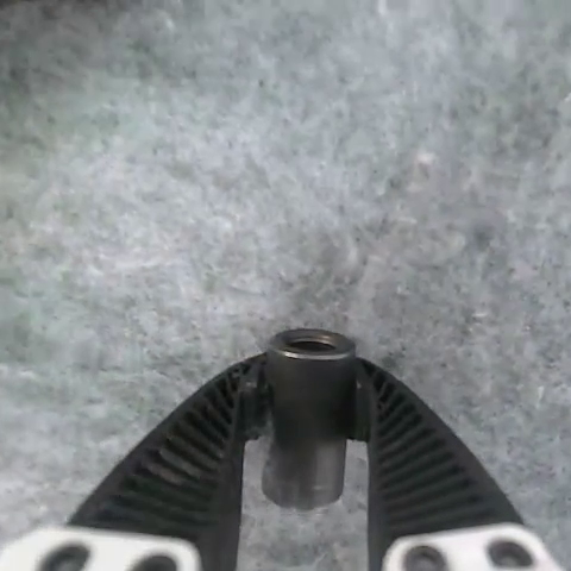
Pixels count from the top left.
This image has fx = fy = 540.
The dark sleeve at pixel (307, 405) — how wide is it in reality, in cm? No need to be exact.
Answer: 2 centimeters
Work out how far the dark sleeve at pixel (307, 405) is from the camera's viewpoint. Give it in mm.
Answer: 111 millimeters
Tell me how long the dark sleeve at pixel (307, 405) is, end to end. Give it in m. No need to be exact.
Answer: 0.04 meters
